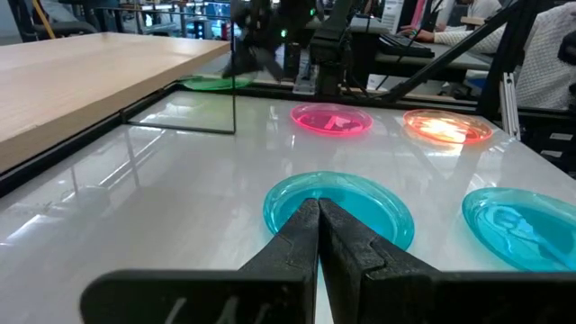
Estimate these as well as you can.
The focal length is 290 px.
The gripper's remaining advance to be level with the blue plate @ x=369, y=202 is 20.0 cm.
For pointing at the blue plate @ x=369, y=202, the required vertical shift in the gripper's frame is down.
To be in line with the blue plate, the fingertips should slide 7.9 cm right.
